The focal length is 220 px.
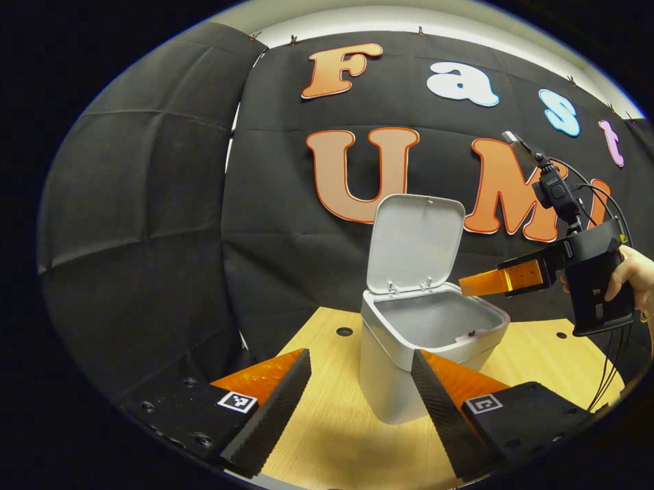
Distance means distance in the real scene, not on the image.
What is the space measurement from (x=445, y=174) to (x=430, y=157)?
0.071 meters

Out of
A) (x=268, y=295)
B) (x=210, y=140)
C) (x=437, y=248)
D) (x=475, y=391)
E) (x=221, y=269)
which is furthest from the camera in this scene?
(x=268, y=295)

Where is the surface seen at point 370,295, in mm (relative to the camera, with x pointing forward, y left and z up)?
(404, -83, -112)

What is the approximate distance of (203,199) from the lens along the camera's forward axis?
0.608 m

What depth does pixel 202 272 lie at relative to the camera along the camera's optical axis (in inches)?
25.07

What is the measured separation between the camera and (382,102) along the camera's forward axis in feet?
1.696

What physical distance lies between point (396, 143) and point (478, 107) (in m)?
0.329

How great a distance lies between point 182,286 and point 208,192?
0.342 m

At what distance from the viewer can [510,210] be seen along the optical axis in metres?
0.466

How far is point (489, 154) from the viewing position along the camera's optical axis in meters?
0.439

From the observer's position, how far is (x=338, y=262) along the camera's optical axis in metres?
0.761

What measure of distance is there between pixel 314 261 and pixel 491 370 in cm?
72.6

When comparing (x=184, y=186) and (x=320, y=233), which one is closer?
(x=184, y=186)

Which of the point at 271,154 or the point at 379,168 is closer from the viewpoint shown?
the point at 379,168

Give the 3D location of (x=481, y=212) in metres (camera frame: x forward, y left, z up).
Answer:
(0.508, -0.439, 0.111)

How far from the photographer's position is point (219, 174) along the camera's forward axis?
2.130 ft

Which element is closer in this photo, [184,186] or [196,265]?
[184,186]

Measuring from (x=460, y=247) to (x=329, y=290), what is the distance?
520 mm

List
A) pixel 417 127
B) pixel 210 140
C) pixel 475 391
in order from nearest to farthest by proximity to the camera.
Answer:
1. pixel 475 391
2. pixel 417 127
3. pixel 210 140

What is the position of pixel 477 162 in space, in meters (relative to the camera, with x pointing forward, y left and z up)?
(0.466, -0.411, 0.274)

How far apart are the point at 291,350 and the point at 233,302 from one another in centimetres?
35.8

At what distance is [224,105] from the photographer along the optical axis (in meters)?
0.547

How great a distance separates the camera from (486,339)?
22.8 centimetres
